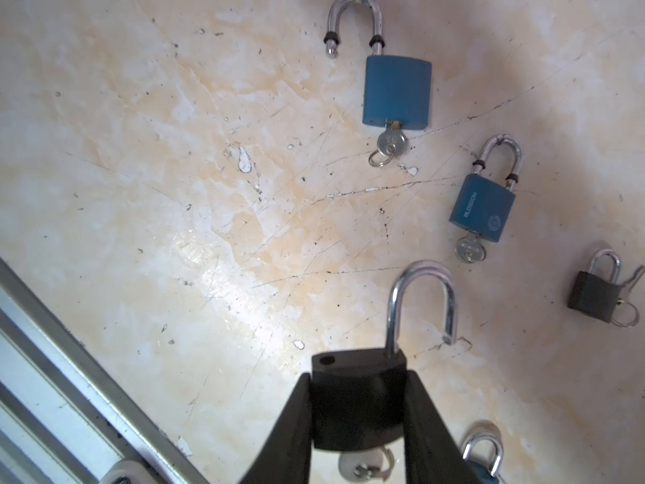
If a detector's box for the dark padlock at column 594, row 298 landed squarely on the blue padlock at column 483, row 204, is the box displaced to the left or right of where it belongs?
left
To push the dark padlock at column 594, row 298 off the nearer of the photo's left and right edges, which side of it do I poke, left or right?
left
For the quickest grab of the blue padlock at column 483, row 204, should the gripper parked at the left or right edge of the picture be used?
right
